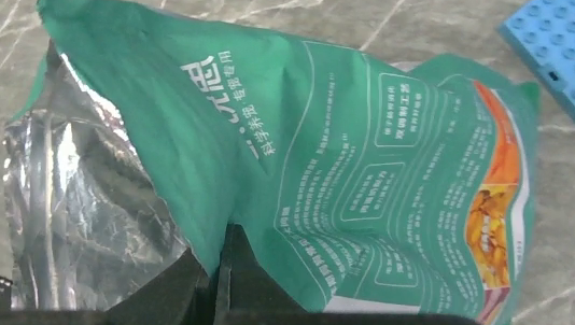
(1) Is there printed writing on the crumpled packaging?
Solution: Yes, there is white printed writing on it.
(2) From the camera's point of view, is the bag seen at (336, 154) more than 400 millimetres away? Return JSON.
Solution: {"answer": false}
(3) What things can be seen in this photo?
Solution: Green printed bag with a shiny silvery part, blue studded block, black gripper, grey marbled surface
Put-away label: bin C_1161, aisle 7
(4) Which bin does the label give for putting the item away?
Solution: The label gives bin C_1161.
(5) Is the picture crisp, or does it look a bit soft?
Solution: It looks a bit soft, and the small print is hard to read.
